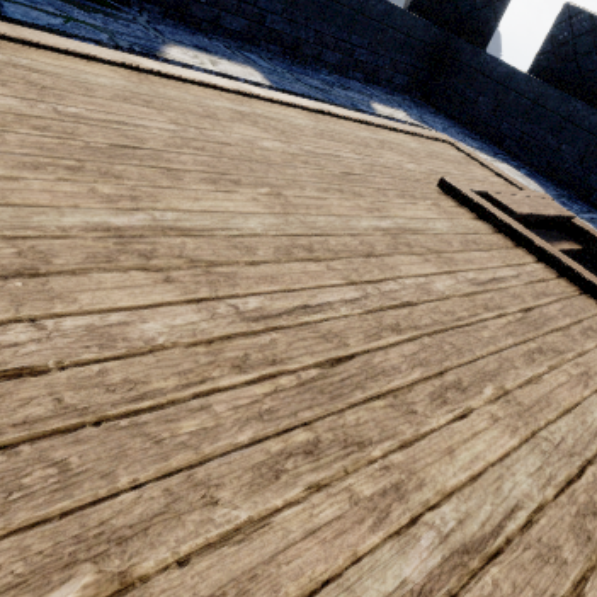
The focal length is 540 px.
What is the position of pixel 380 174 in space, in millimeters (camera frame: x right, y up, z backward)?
(611, 899, -3934)

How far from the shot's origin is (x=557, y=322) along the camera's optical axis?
9.24ft

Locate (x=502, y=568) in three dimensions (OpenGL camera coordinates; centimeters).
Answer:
(51, -68, -129)

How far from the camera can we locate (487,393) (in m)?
1.95

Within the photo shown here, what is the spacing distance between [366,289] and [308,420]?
901mm

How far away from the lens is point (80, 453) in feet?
3.92

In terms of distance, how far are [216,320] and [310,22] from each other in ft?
19.2

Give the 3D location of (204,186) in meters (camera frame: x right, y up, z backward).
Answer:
(-0.41, 0.51, -2.58)

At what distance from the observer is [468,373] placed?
2.02 m

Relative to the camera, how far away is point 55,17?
3.96 m

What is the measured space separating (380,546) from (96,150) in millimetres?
1996

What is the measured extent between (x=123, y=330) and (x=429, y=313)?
1.30 metres

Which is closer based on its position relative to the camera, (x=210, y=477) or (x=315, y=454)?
(x=210, y=477)

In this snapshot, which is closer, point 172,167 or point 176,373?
point 176,373

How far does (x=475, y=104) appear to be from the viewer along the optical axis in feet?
25.5

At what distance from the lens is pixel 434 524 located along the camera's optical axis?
4.38ft

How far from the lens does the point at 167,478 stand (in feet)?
3.96

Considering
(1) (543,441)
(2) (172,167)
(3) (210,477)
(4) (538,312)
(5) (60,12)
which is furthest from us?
(5) (60,12)

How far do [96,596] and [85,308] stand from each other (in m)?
0.82

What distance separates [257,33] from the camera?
6.24 m

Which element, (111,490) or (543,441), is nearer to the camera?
(111,490)

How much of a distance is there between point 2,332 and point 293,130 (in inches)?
117

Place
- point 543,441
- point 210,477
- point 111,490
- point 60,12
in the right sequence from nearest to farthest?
point 111,490, point 210,477, point 543,441, point 60,12
